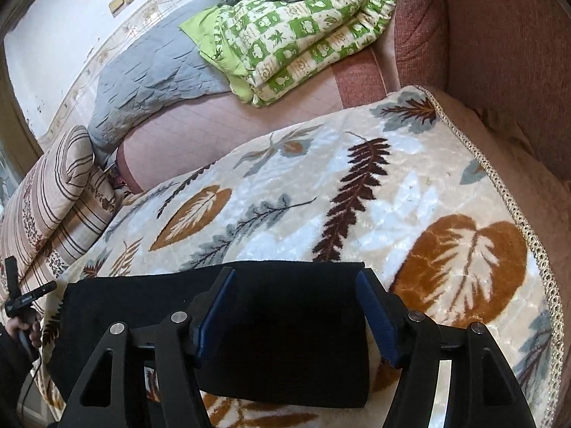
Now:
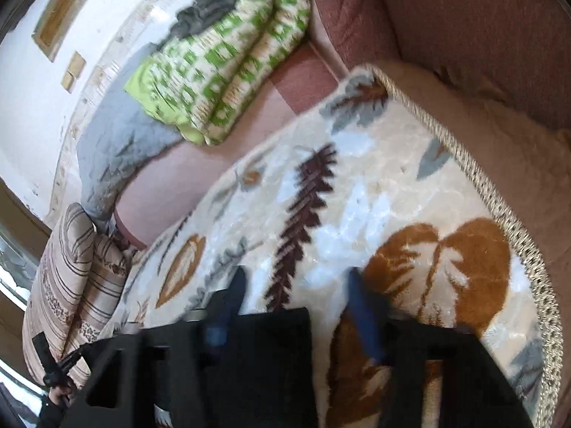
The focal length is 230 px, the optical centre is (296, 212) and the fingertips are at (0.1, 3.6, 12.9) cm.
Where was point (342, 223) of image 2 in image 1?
[396, 201]
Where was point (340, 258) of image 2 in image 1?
[393, 228]
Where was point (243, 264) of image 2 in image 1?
[286, 218]
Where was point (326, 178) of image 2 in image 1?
[379, 163]
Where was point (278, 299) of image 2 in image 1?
[327, 254]
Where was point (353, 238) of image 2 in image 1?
[406, 215]
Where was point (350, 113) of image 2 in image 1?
[401, 120]
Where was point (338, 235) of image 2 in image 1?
[392, 209]
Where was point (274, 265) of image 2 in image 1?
[324, 223]
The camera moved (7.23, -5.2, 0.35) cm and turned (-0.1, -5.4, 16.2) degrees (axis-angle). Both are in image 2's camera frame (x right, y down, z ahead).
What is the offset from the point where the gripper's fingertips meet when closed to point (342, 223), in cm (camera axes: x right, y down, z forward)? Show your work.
Same point in image 1: (396, 201)
Lens distortion: too large to triangulate
Depth by eye ≈ 20.4 cm
Right of the camera = (x − centre x) × depth ÷ focal length = (342 − 296) × 20.4 ÷ 230 = 4.1 cm
Down from the camera = (y − centre y) × depth ÷ focal length = (223 − 212) × 20.4 ÷ 230 = 1.0 cm
From the fingertips = (right, down, depth) − fingertips = (4.1, 1.0, 20.4) − (0.1, 3.6, 12.9) = (4.0, -2.6, 7.5) cm
Between the fingers? no
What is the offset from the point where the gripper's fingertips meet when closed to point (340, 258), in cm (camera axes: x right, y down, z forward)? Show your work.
Same point in image 1: (393, 228)
Lens distortion: too large to triangulate
Depth by eye ≈ 18.5 cm
Right of the camera ≈ 3.7 cm
Down from the camera ≈ 3.8 cm
From the fingertips = (right, down, depth) − fingertips = (3.7, 3.8, 18.5) − (0.1, 3.6, 12.9) = (3.6, 0.2, 5.6) cm
Between the fingers? no
